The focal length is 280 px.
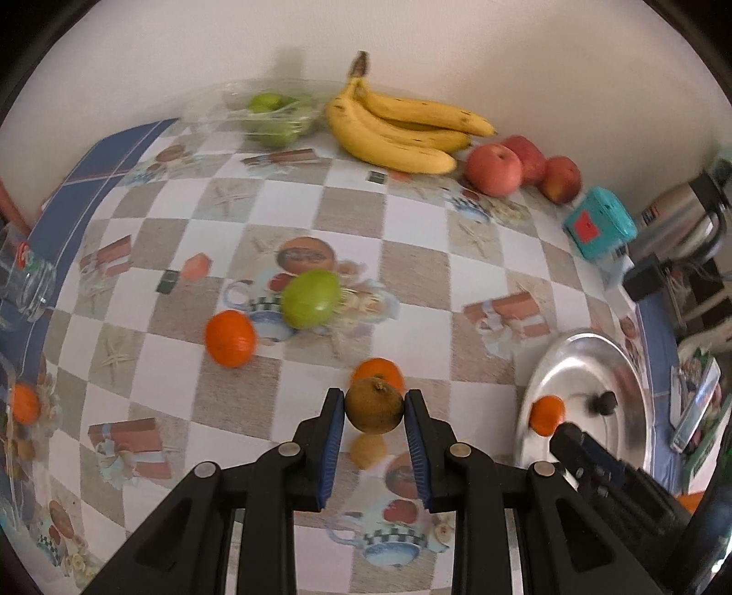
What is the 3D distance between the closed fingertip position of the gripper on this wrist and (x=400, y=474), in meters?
0.098

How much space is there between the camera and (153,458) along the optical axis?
154mm

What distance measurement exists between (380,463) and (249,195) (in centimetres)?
28.1

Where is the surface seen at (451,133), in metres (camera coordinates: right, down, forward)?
(0.105, -0.244, 0.296)

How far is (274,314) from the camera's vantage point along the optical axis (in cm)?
21.8

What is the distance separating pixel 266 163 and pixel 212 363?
0.234 m

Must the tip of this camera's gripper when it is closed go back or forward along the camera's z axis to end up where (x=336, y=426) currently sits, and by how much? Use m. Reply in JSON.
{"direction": "back", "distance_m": 0.034}

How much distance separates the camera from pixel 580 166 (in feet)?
1.148

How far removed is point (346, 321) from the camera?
0.225 meters

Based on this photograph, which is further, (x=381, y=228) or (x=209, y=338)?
(x=381, y=228)

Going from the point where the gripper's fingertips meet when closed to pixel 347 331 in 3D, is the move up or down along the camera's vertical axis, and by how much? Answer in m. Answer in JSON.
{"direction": "up", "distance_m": 0.028}

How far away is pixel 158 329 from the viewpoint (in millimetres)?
195

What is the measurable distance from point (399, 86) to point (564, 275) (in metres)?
0.349

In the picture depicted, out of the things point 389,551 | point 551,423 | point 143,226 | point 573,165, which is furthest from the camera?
point 573,165

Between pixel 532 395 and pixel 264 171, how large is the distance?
346 millimetres

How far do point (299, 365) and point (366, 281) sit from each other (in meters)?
0.090

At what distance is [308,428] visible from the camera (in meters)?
0.093

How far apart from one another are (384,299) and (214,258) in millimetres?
161

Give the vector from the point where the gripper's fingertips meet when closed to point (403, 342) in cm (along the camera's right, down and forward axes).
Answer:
(2.7, -1.8, 9.5)

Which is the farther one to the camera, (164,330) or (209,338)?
(164,330)

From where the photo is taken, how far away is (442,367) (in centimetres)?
22.3

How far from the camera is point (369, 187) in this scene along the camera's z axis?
0.281m

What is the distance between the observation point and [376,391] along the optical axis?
11.4 cm

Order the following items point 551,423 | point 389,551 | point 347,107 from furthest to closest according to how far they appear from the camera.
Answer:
point 347,107 > point 551,423 > point 389,551

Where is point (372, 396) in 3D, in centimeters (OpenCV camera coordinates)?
(0.1, 3.0, 11.3)

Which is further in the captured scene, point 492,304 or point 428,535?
point 492,304

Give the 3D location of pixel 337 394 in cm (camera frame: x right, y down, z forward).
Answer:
(-1.3, 2.9, 11.0)
